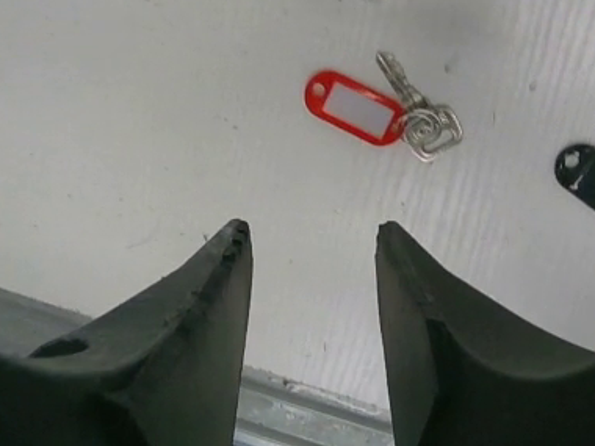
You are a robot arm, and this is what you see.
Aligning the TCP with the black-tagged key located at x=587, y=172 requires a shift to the right.
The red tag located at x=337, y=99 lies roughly 13.8 cm from the fingertips.
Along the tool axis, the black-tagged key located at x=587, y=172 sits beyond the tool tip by 8.2 cm.
